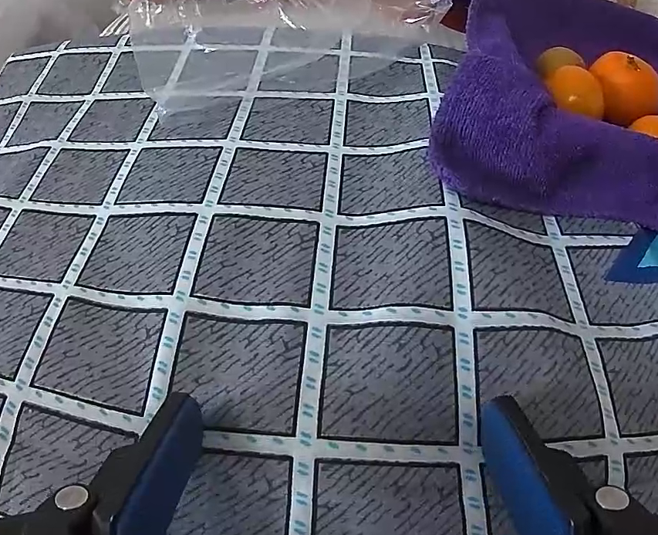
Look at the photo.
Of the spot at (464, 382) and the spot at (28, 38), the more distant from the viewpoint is the spot at (28, 38).
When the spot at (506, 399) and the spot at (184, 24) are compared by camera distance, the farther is the spot at (184, 24).
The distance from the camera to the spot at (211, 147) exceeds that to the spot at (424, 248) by four centimetres.
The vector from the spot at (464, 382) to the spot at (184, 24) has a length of twenty-three centimetres.
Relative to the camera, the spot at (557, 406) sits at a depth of eleven centimetres.
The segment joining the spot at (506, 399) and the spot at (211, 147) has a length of fifteen centimetres.
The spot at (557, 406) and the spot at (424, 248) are six centimetres apart.
